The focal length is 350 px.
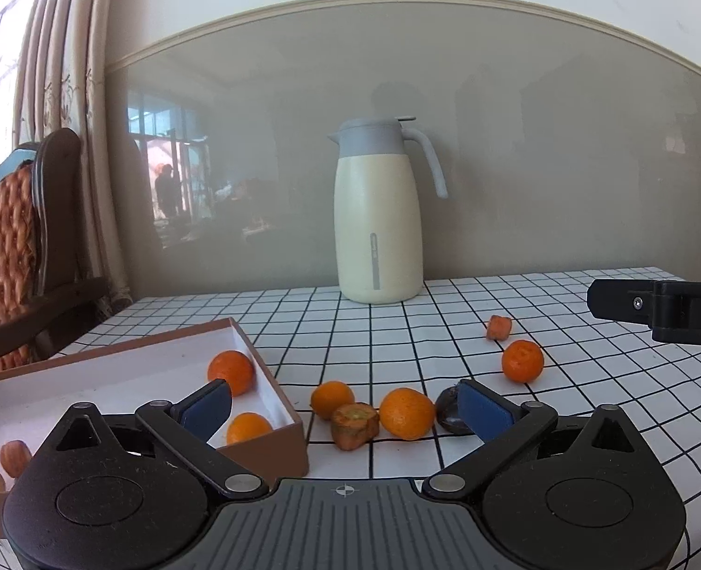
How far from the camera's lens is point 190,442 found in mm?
70

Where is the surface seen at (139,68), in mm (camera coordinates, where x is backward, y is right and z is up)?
(-543, -455, 478)

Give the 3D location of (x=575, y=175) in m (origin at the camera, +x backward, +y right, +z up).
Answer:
(-0.557, 0.442, 0.219)

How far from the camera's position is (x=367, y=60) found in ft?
1.750

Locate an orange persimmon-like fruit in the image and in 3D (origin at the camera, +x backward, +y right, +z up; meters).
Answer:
(522, 362), at (-0.265, 0.147, -0.064)

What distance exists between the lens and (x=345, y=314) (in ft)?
1.568

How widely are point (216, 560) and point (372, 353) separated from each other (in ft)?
1.092

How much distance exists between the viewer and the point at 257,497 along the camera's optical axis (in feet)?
0.183

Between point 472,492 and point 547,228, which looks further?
point 547,228

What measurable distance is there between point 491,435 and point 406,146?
524 millimetres

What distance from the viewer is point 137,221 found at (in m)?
0.633

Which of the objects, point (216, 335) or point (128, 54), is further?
point (128, 54)

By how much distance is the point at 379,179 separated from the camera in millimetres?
462

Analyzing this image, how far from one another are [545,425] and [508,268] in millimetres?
596

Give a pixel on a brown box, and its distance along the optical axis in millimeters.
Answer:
[262,368], 262 millimeters

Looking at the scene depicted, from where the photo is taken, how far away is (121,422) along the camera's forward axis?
7.6 cm

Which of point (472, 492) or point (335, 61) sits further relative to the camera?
point (335, 61)

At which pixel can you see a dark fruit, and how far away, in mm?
(448, 410), 226 mm

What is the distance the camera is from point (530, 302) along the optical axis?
459 millimetres

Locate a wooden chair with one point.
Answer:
(23, 238)

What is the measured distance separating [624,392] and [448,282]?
0.375 m

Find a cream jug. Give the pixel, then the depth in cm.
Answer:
(377,215), 47.0 cm
